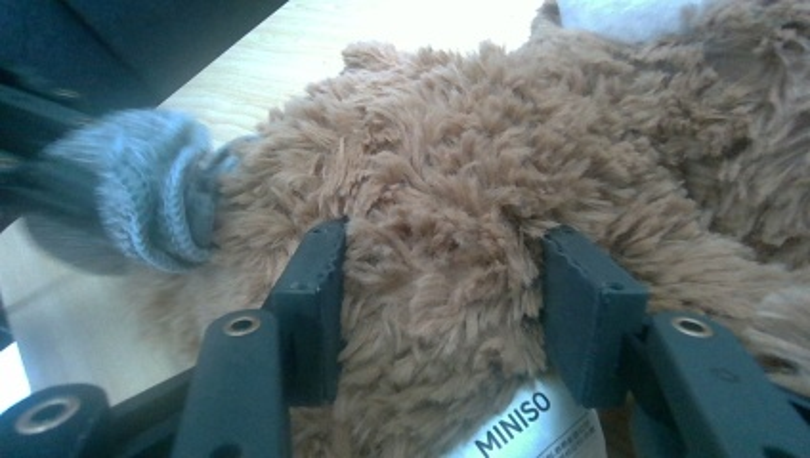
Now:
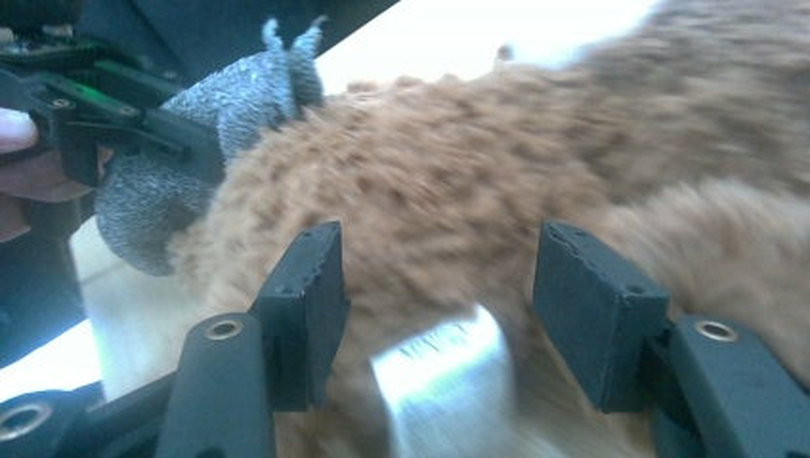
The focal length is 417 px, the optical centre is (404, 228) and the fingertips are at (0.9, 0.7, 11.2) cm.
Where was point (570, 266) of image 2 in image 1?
[556, 264]
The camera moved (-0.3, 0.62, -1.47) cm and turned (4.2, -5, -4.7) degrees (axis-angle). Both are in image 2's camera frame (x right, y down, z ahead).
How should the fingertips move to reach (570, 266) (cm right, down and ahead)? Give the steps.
Match in image 1: (556, 264)
Lens distortion: small
With the camera's turn undone = (556, 264) rotated by (-4.2, 5, 4.7) degrees = (596, 311)
Shift in y = 311 - 266 = 45 px
Pixels from centre = 311 - 228 = 83 px
Depth = (focal length * move down - pixels from centre * move ahead) / shift = (417 * 0.62 - 83 * (-1.47)) / 45 = (258.54 - (-122.01)) / 45 = 380.55 / 45 = 8.5 cm
Right of the camera = (x - centre x) * depth / focal length = (570 - 404) * 8.5 / 417 = 3.4 cm
Down from the camera = (y - centre y) * depth / focal length = (266 - 228) * 8.5 / 417 = 0.8 cm
Offset = (right, down, depth) - fingertips = (3.4, 0.8, 8.5) - (0.9, 0.7, 11.2) = (2.5, 0.1, -2.7) cm
Between the fingers? maybe
